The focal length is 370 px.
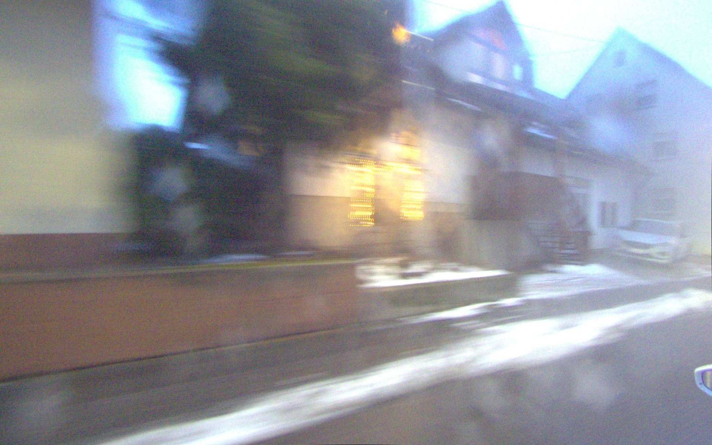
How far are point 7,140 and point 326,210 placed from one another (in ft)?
15.3

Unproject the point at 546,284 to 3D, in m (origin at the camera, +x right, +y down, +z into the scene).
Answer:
(4.17, 1.27, 8.11)

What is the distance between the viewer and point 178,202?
15.5 feet

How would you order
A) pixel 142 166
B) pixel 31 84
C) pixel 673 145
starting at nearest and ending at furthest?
1. pixel 31 84
2. pixel 142 166
3. pixel 673 145

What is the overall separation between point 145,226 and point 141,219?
18 cm

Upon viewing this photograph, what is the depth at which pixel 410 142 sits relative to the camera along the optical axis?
29.8 ft

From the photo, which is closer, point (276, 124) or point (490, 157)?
point (276, 124)

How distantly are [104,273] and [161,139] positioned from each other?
2181 millimetres

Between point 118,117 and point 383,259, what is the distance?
4.20 m

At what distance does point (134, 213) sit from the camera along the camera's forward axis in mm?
4435

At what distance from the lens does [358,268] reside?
499cm

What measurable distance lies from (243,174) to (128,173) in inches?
147

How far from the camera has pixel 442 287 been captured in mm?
5907

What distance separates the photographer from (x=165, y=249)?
5.04m

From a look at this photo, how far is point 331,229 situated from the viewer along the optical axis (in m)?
7.40

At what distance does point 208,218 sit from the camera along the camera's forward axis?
5.04 metres

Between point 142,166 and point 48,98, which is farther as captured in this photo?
point 142,166

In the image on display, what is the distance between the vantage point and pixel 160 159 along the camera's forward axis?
4.78 meters

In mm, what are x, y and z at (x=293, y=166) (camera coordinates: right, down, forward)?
(-1216, -1067, 6865)

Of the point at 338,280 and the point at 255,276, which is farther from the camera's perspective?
the point at 338,280

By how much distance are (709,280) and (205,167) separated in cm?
1315

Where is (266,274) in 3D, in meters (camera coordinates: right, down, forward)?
(-1.08, 0.56, 4.27)

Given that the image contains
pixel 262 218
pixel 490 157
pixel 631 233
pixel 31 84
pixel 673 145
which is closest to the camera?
pixel 31 84
